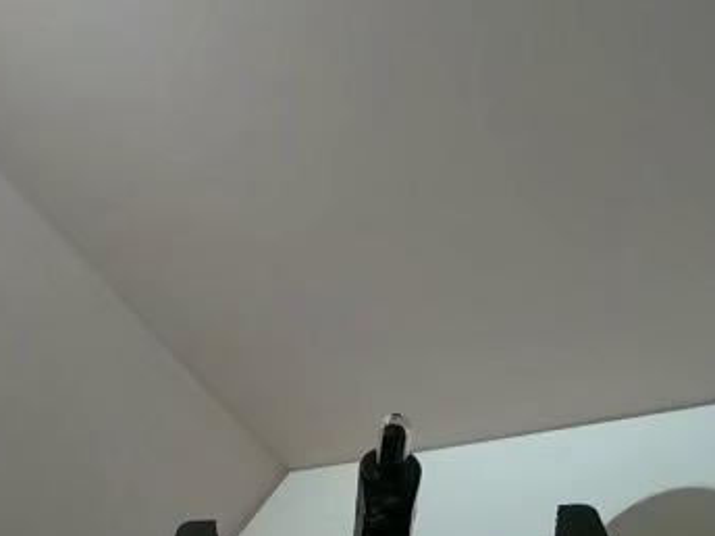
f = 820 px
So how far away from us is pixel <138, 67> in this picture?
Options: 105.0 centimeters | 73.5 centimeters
73.5 centimeters
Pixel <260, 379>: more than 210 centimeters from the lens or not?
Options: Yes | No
No
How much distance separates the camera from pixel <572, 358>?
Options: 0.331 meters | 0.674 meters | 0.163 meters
0.674 meters
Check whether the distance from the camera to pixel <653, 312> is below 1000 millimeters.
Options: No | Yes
Yes
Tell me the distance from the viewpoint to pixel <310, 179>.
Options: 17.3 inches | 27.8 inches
27.8 inches
